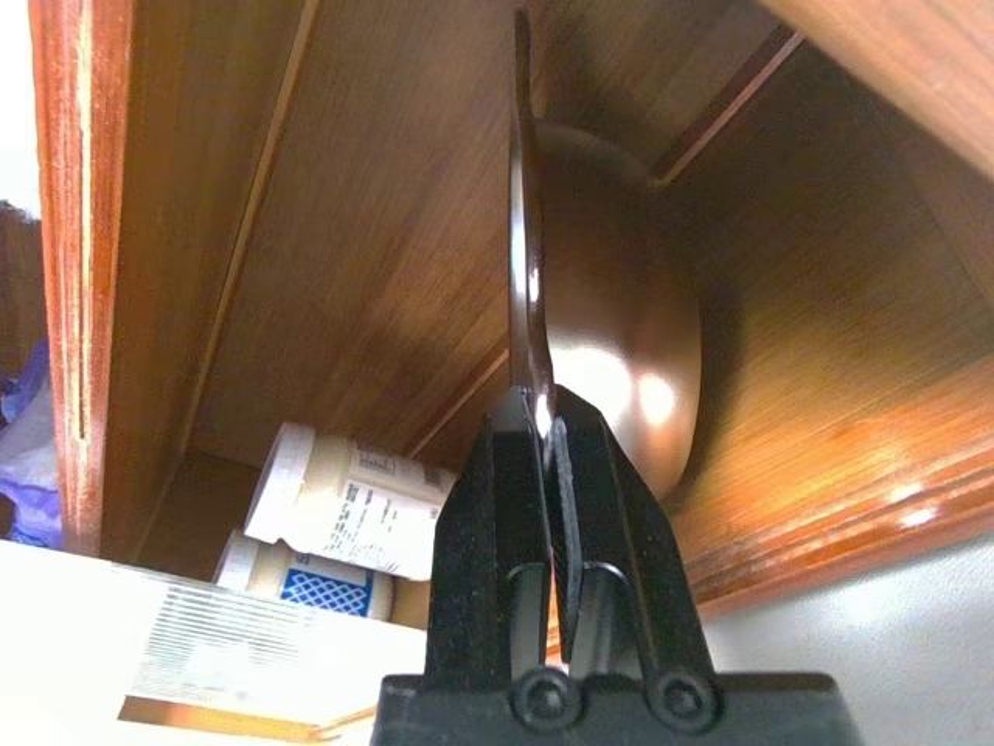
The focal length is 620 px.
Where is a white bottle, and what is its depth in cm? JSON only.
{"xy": [361, 508], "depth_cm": 28.8}
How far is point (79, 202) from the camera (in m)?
0.098
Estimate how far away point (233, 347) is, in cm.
33.5
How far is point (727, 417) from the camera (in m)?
0.165
